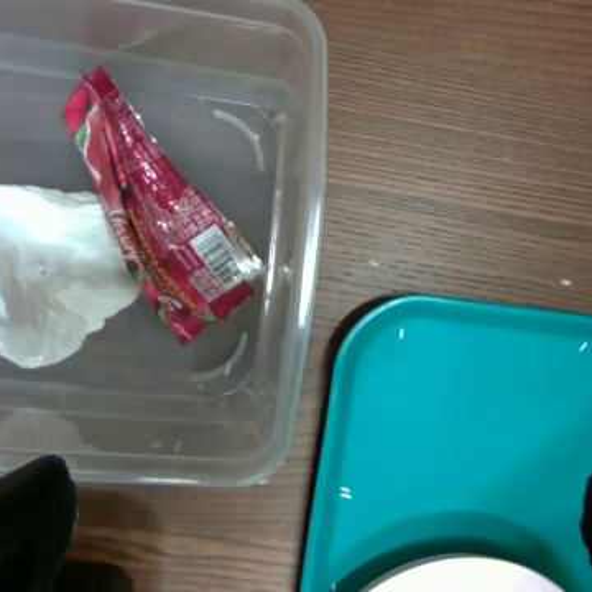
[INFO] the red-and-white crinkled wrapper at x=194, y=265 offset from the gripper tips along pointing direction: 187 millimeters
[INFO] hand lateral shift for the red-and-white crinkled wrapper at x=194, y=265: 71 millimeters to the left
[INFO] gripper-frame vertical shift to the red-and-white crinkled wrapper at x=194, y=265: 36 millimeters down
